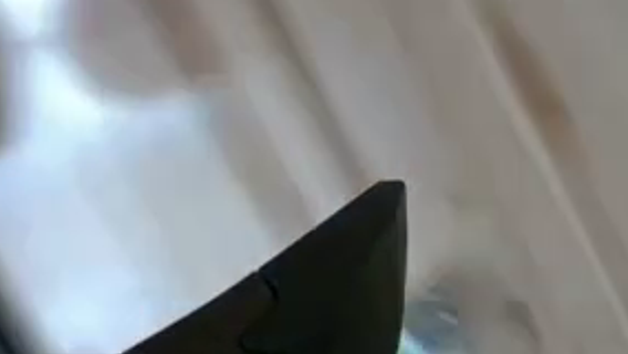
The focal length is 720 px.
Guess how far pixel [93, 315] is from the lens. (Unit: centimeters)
57.2 centimeters
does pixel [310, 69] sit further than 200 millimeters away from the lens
yes
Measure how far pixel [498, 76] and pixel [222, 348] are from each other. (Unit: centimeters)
23.3 centimeters
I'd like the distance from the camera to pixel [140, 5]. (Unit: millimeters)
409 millimeters
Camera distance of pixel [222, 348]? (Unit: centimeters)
6.5 centimeters
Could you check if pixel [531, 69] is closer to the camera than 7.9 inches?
no
